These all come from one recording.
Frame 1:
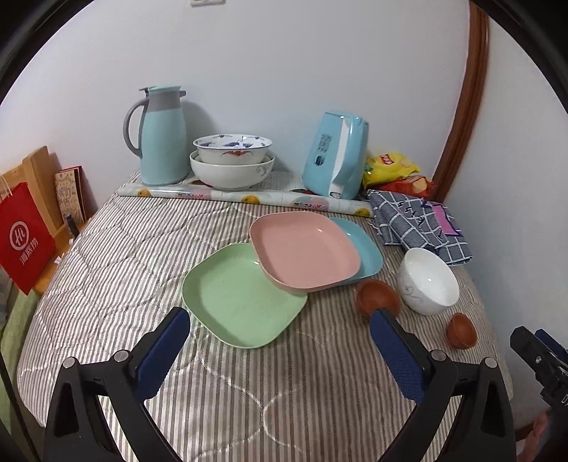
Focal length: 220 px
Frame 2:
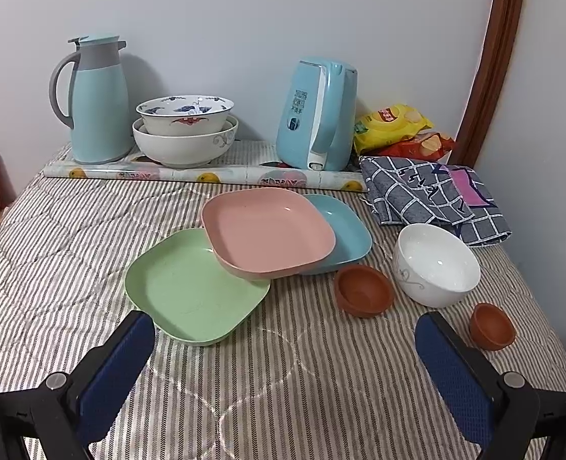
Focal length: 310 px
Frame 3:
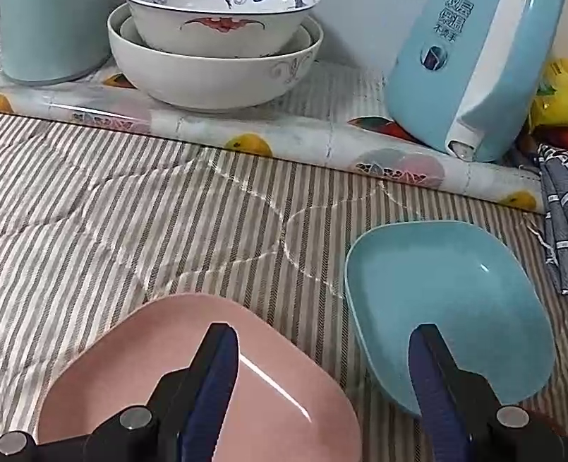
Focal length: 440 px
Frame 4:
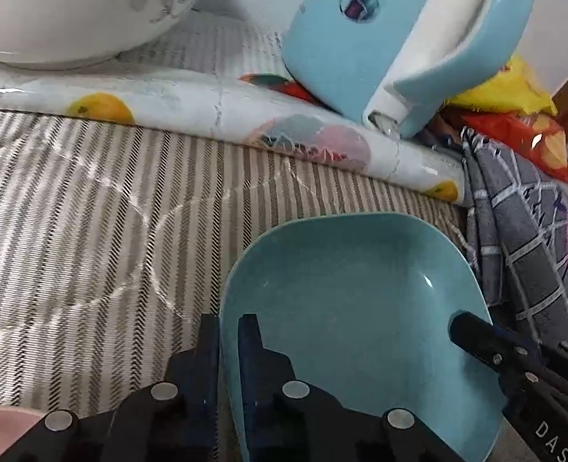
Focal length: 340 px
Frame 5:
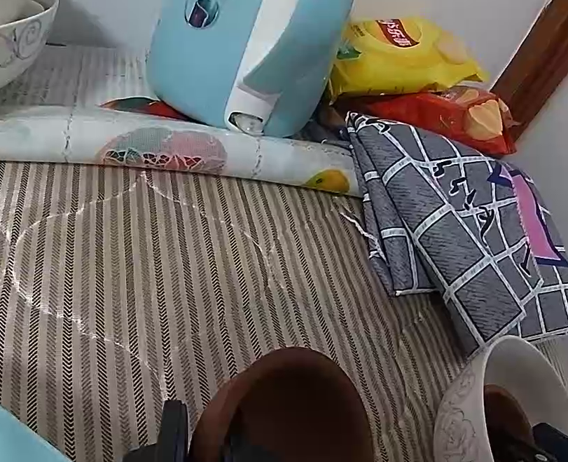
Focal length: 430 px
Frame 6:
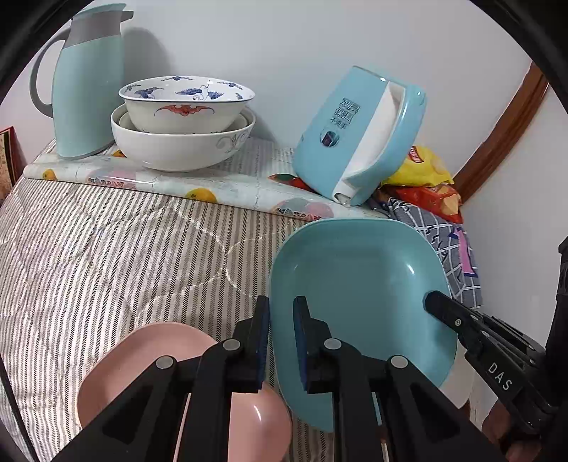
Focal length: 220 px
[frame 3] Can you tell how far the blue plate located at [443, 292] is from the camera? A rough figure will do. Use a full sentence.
The image puts the blue plate located at [443, 292] at a depth of 29 cm.
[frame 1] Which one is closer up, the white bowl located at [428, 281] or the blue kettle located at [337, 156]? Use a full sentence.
Depth-wise, of the white bowl located at [428, 281] and the blue kettle located at [337, 156], the nearer is the white bowl.
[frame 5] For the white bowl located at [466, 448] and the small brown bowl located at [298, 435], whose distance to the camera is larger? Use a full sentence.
Of the two, the white bowl located at [466, 448] and the small brown bowl located at [298, 435], the farther is the white bowl.
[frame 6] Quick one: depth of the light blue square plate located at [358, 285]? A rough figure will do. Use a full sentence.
Measured from the camera, the light blue square plate located at [358, 285] is 16 cm away.
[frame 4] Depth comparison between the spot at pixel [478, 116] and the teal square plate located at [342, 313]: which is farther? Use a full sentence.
Of the pair the spot at pixel [478, 116] and the teal square plate located at [342, 313], the one farther out is the spot at pixel [478, 116].
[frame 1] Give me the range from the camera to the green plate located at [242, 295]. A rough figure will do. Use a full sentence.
The estimated depth of the green plate located at [242, 295] from the camera is 28 cm.
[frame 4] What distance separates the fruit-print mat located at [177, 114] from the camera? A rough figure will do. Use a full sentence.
The fruit-print mat located at [177, 114] appears at a camera distance of 17 cm.
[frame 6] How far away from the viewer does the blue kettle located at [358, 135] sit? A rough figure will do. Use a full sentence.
The distance from the camera to the blue kettle located at [358, 135] is 23 cm.
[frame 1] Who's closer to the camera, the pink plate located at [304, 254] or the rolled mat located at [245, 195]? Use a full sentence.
Measured from the camera, the closer of the pink plate located at [304, 254] and the rolled mat located at [245, 195] is the pink plate.
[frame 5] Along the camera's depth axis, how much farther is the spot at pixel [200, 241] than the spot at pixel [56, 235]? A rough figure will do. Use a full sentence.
The spot at pixel [200, 241] is farther from the camera than the spot at pixel [56, 235] by 4 cm.
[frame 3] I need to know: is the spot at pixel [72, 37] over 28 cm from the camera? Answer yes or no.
Yes.
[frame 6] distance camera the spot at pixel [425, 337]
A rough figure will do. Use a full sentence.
The spot at pixel [425, 337] sits 14 cm from the camera.
